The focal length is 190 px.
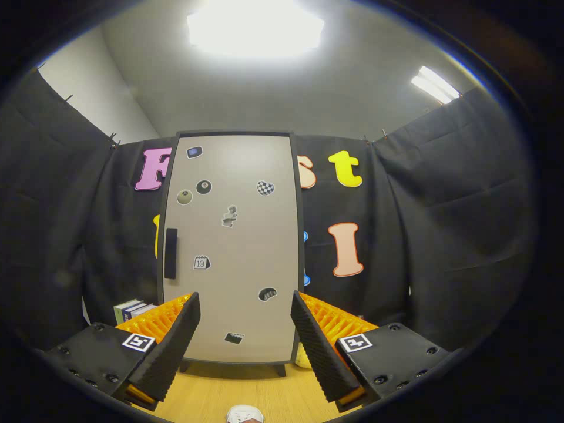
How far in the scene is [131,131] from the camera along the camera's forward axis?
4.658ft

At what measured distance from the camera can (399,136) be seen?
858mm

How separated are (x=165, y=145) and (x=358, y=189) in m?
1.08

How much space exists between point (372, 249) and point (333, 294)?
0.31 metres

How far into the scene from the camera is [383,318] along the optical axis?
29.44 inches

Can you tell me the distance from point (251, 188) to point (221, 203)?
8.7 cm

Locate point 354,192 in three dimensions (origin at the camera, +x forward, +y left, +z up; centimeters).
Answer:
(95.3, -38.0, 11.1)

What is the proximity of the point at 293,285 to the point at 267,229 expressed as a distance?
171 millimetres

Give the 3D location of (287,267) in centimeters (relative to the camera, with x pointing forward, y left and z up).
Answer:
(44.5, -1.6, -15.2)

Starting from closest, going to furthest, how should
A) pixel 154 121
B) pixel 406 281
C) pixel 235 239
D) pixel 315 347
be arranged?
pixel 315 347 → pixel 235 239 → pixel 406 281 → pixel 154 121

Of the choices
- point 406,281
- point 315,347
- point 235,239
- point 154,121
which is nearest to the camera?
point 315,347

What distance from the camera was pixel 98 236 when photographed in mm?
692

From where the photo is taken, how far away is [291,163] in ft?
1.70

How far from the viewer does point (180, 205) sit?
43.6cm

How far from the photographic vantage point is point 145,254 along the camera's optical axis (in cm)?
72.4

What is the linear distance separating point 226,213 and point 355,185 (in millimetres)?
738

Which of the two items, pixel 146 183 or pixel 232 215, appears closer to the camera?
pixel 232 215

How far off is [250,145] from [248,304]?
481mm

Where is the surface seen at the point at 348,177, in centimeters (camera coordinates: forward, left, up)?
(95.5, -35.2, 20.1)

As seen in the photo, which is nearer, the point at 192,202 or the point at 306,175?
the point at 192,202

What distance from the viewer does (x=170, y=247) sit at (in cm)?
39.8

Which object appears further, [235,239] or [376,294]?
[376,294]

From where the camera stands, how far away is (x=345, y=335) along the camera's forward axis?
80 millimetres
